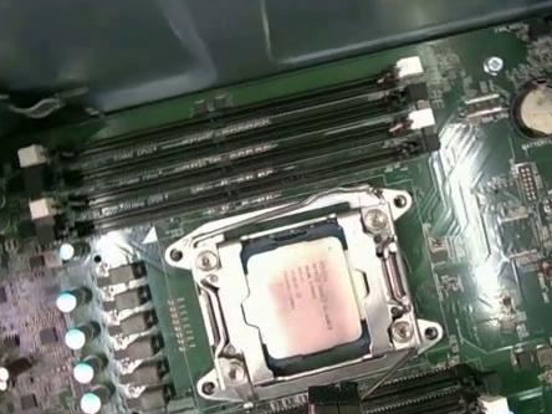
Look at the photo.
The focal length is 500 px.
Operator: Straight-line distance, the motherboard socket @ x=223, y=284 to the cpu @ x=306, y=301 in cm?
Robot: approx. 3.4 cm
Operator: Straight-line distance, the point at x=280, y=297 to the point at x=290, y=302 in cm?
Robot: approx. 0.4 cm
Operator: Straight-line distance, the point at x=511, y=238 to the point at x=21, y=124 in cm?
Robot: approx. 20.3 cm
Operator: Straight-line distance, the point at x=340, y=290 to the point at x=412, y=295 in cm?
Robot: approx. 3.2 cm
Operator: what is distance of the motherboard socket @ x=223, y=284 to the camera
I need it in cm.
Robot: approx. 20.0 cm
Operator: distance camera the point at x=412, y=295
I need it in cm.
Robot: approx. 20.1 cm
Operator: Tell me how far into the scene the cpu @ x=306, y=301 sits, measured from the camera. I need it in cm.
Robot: approx. 19.4 cm
